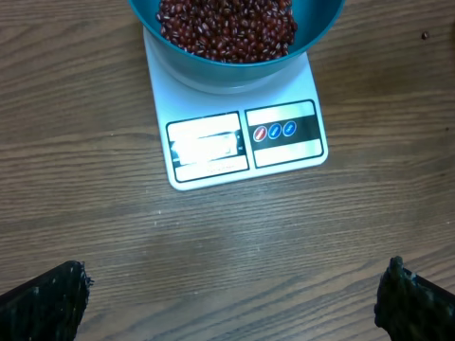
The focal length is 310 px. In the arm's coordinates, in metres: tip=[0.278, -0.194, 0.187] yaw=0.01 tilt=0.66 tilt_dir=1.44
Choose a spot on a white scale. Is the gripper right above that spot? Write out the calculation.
White scale: pixel (242, 129)
Where the gripper would land: (214, 247)
Offset right in the image ≈ 0.022 m
Offset up in the image ≈ 0.108 m
Image right, in the arm's axes = (cos(yaw), sin(yaw)) = (cos(0.01), sin(0.01)) = (1.000, 0.010)
Image up, in the arm's axes = (-sin(yaw), cos(yaw)) = (-0.010, 1.000)
Move = offset right · image right + offset up · image up = 0.022 · (1.000, 0.010) + 0.108 · (-0.010, 1.000) = (0.021, 0.108) m
Target = tip + move = (0.278, -0.194) + (0.021, 0.108) = (0.299, -0.086) m
Length of the move = √(0.021² + 0.108²) = 0.110 m
Lined up (within 0.02 m)? 0.110 ≥ 0.02, so no
